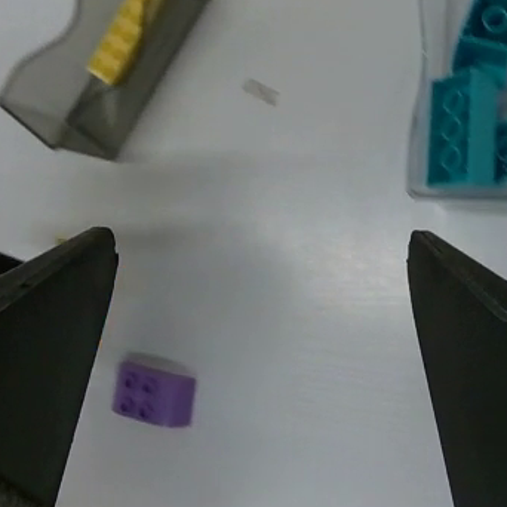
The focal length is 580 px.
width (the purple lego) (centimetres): 3.3
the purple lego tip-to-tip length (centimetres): 5.3
